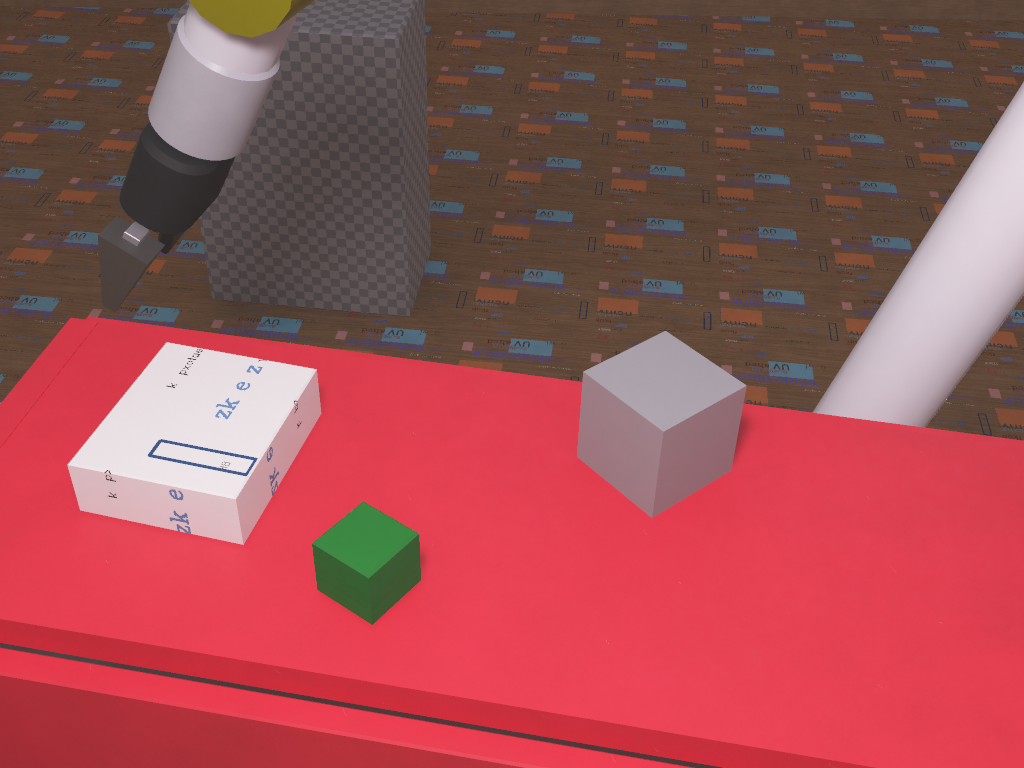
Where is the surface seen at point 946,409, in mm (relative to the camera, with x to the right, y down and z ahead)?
(817, 48, 2270)

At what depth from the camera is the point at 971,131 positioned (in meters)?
3.17

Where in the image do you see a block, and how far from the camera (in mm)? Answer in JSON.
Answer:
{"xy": [659, 422], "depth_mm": 475}

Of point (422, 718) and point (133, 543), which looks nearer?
point (133, 543)

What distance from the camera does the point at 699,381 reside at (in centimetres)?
49.6

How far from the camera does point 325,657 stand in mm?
441

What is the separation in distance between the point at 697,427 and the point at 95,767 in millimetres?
277

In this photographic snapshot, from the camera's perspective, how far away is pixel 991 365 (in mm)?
2379

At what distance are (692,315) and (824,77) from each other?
50.20 inches

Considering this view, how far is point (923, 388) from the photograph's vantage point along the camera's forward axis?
2.196ft

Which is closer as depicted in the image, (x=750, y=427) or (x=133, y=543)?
(x=133, y=543)

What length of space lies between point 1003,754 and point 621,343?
2.01m

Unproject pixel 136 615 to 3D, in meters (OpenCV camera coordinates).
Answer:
(-0.141, 0.087, 0.454)

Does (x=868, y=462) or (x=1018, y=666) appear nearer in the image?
(x=1018, y=666)

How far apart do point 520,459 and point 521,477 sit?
11 millimetres

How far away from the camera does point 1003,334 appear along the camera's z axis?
2.46 metres

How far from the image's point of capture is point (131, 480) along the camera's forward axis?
1.561ft

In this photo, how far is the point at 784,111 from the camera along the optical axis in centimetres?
323.5
